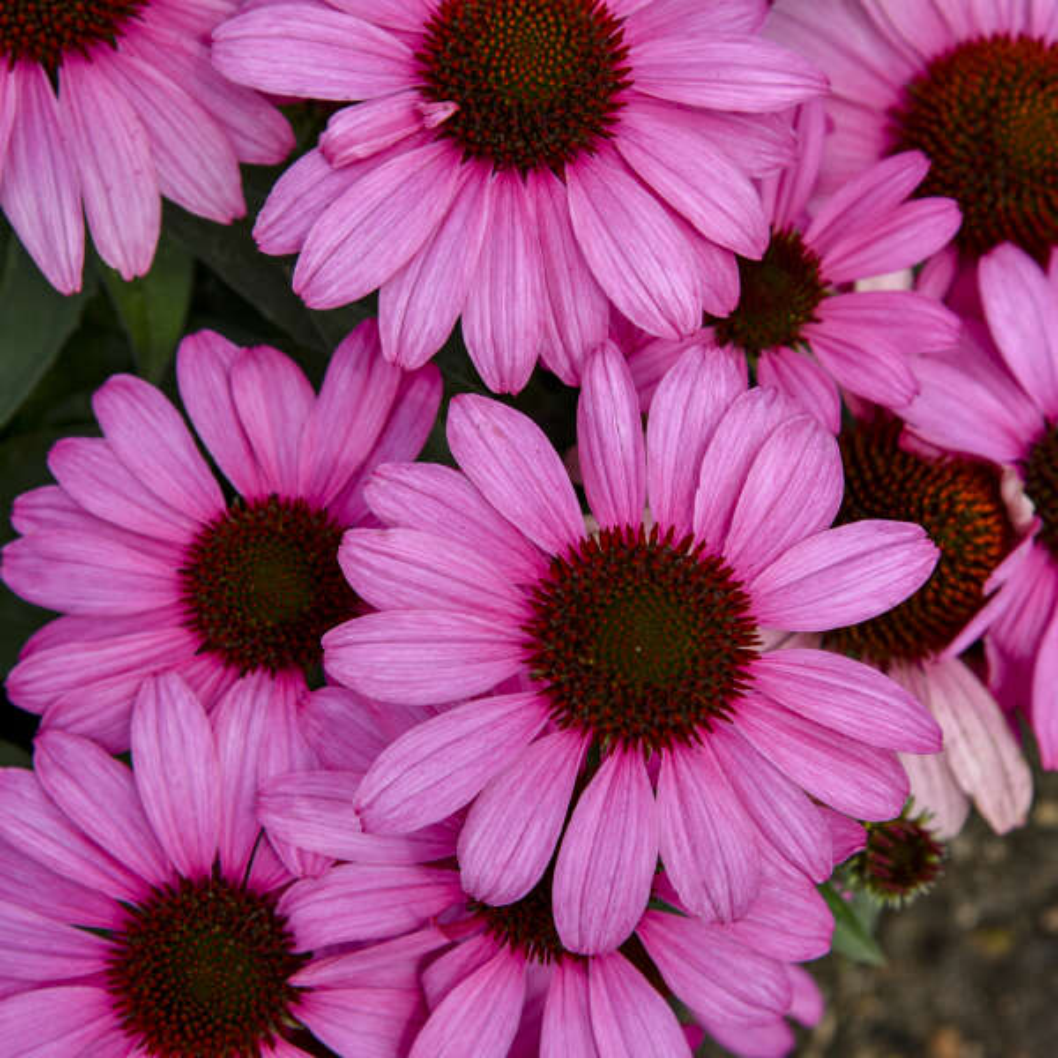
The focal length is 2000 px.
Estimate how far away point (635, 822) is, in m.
0.280
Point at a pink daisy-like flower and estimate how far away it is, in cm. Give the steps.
Location: (632, 648)
Opposite edges: (325, 653), (928, 573)
Apparent size = √((928 − 325)² + (653 − 573)²) = 608 px
Physical size ≈ 8.7 cm
Depth = focal length × physical size ÷ apparent size = 2000 × 8.7 ÷ 608 = 28.6 cm
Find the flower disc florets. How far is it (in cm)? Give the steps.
Location: (946, 522)
Opposite edges: (896, 422), (928, 656)
Apparent size = √((928 − 896)² + (656 − 422)²) = 236 px
Physical size ≈ 3.8 cm
Depth = focal length × physical size ÷ apparent size = 2000 × 3.8 ÷ 236 = 32.2 cm
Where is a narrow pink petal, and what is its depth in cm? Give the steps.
Location: (506, 290)
Opposite edges: (501, 392), (512, 171)
Apparent size = √((512 − 501)² + (392 − 171)²) = 221 px
Physical size ≈ 3.2 cm
Depth = focal length × physical size ÷ apparent size = 2000 × 3.2 ÷ 221 = 29.0 cm
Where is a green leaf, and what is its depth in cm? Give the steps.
Location: (154, 307)
Opposite edges: (145, 378), (163, 237)
Apparent size = √((163 − 145)² + (378 − 237)²) = 142 px
Physical size ≈ 2.3 cm
Depth = focal length × physical size ÷ apparent size = 2000 × 2.3 ÷ 142 = 32.4 cm
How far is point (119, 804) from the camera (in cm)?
29.5
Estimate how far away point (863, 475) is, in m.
0.328
